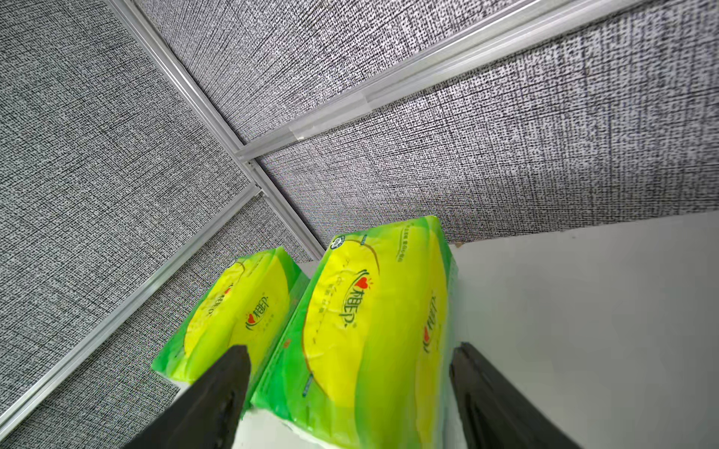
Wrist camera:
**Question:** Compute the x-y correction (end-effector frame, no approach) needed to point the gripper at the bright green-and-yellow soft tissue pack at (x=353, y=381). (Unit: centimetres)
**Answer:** Right by 0.1 cm, down by 3.3 cm.

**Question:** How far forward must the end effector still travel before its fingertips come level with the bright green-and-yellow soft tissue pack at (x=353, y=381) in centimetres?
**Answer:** 1.4 cm.

